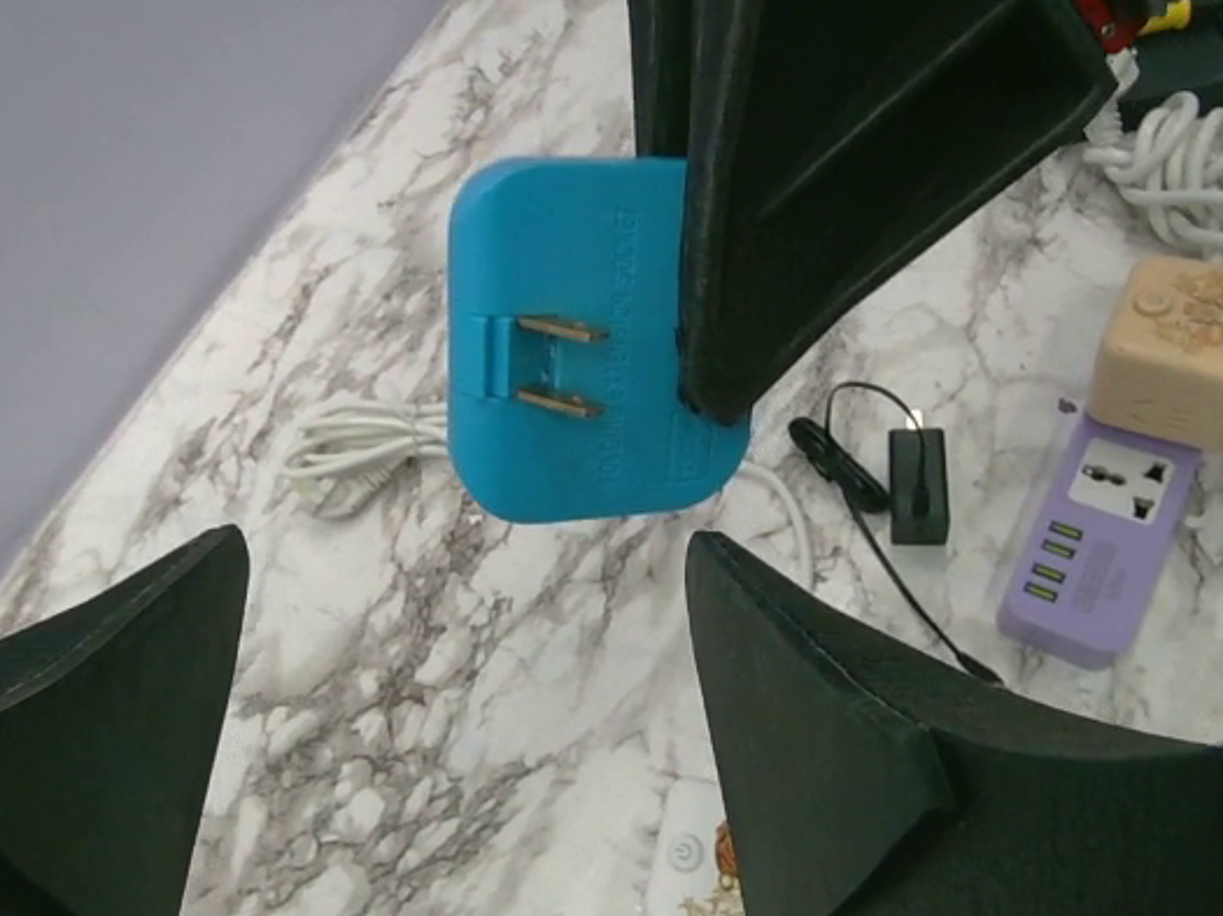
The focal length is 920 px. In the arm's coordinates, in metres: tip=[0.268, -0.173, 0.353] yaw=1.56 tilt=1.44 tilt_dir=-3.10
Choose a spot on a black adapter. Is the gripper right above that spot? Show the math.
Black adapter: pixel (914, 451)
Going straight down, the gripper lands at: (755, 840)
Error right in the picture ≈ 0.104 m
Error up in the picture ≈ 0.163 m
Picture right, in the arm's axes = (cos(yaw), sin(yaw)) = (cos(1.56), sin(1.56)) = (0.011, 1.000)
Picture up, in the arm's axes = (-sin(yaw), cos(yaw)) = (-1.000, 0.011)
Move = error right × picture right + error up × picture up = 0.104 × (0.011, 1.000) + 0.163 × (-1.000, 0.011) = (-0.162, 0.106) m
Goal = tip + move = (0.268, -0.173) + (-0.162, 0.106) = (0.106, -0.067) m
Distance to move = √((-0.162)² + 0.106²) = 0.194 m
Lined up (within 0.02 m)? 0.194 ≥ 0.02, so no
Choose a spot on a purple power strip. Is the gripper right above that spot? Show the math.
Purple power strip: pixel (1086, 576)
Going straight down, the gripper lands at: (755, 840)
Error right in the picture ≈ 0.160 m
Error up in the picture ≈ 0.093 m
Picture right, in the arm's axes = (cos(yaw), sin(yaw)) = (cos(1.56), sin(1.56)) = (0.011, 1.000)
Picture up, in the arm's axes = (-sin(yaw), cos(yaw)) = (-1.000, 0.011)
Move = error right × picture right + error up × picture up = 0.160 × (0.011, 1.000) + 0.093 × (-1.000, 0.011) = (-0.091, 0.161) m
Goal = tip + move = (0.268, -0.173) + (-0.091, 0.161) = (0.177, -0.012) m
Distance to move = √((-0.091)² + 0.161²) = 0.185 m
Lined up (within 0.02 m)? 0.185 ≥ 0.02, so no
